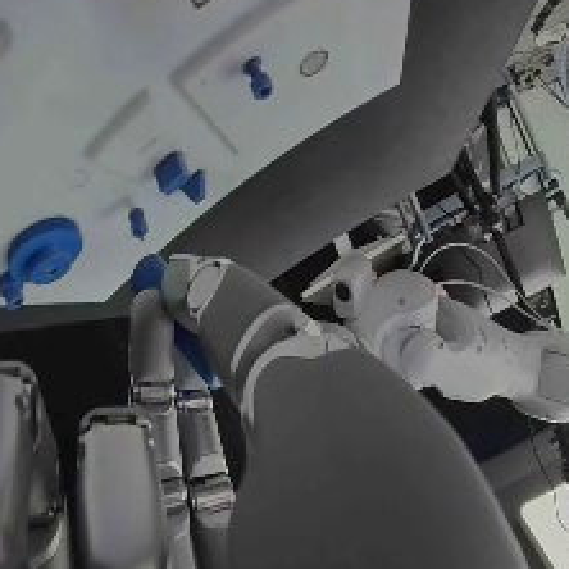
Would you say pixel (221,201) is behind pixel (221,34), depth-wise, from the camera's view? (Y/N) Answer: Y
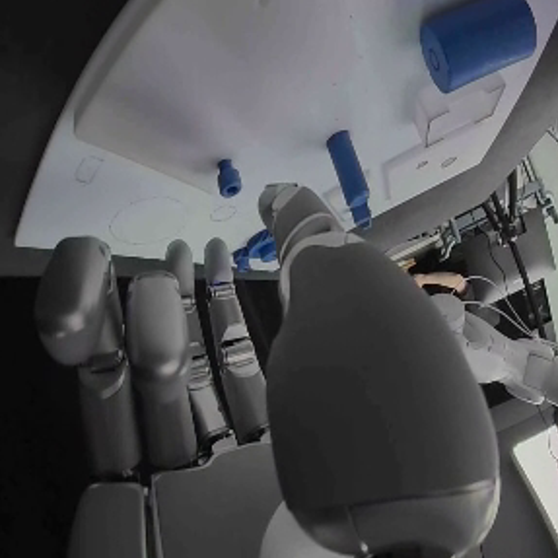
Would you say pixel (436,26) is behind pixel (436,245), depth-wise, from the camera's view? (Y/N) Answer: N
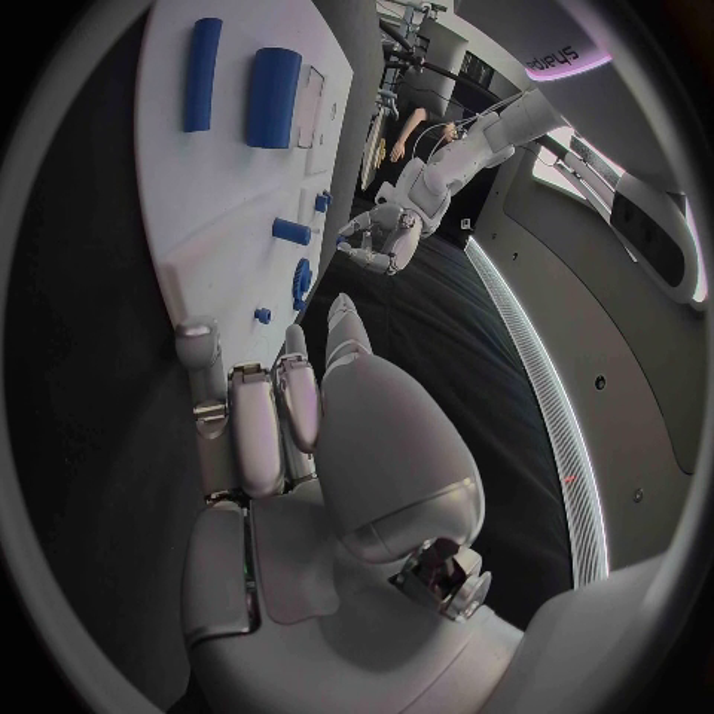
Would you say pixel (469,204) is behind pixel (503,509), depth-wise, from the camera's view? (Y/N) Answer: Y
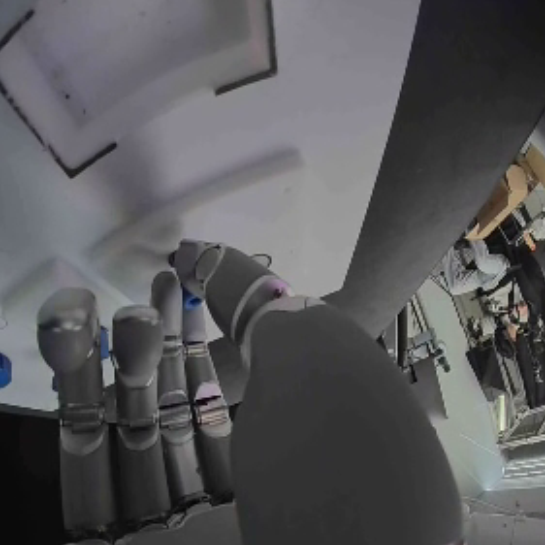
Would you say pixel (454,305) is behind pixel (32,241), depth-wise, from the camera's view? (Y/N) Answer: Y
